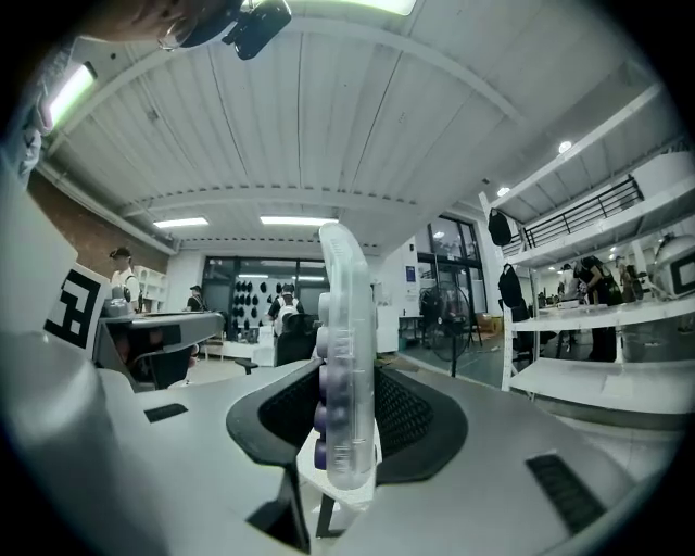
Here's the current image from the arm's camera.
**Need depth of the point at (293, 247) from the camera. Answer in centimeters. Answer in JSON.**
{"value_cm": 384.8}

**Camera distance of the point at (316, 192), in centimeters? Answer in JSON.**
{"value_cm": 214.6}

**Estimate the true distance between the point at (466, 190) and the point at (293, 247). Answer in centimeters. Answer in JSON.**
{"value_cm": 359.0}

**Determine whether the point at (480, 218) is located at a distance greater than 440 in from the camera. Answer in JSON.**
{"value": false}

